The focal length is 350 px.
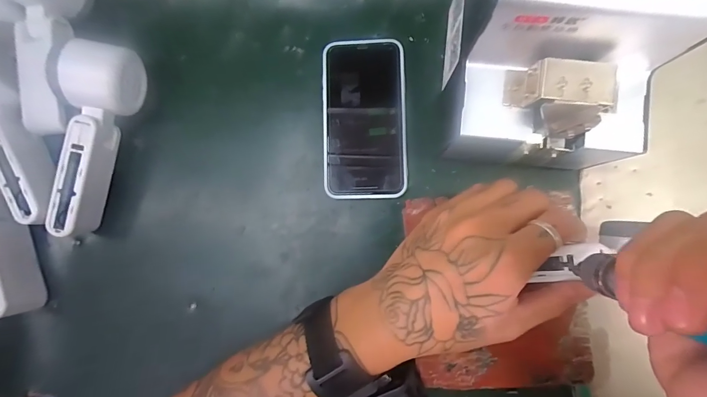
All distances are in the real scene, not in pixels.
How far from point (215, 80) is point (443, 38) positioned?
220mm

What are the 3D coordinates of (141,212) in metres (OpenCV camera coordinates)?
(-0.200, 0.014, 0.329)

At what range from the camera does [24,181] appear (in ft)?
0.935

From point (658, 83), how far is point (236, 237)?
0.396 metres

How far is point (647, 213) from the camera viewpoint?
302 mm

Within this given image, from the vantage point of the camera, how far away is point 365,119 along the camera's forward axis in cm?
31.8

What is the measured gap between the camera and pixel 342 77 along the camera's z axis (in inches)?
12.67

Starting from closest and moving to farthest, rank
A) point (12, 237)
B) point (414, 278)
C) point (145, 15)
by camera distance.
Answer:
1. point (414, 278)
2. point (12, 237)
3. point (145, 15)

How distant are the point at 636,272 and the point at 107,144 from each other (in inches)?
15.02

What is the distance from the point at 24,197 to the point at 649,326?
1.348 feet

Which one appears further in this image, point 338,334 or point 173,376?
point 173,376

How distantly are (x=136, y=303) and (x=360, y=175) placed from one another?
0.750 feet

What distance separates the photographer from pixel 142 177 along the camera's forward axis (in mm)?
332

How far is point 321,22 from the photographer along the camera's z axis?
1.099ft

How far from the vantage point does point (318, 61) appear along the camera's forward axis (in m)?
0.330

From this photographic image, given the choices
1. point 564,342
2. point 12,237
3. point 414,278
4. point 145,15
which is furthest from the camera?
point 145,15

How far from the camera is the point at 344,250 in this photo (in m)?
0.320

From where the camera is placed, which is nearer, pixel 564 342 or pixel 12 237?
pixel 564 342

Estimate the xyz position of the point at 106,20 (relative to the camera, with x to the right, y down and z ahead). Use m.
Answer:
(-0.233, -0.168, 0.331)

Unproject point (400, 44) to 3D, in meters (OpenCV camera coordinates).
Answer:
(0.043, -0.141, 0.320)

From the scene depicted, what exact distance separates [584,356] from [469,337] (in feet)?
0.388

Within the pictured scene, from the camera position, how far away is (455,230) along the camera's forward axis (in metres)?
0.213
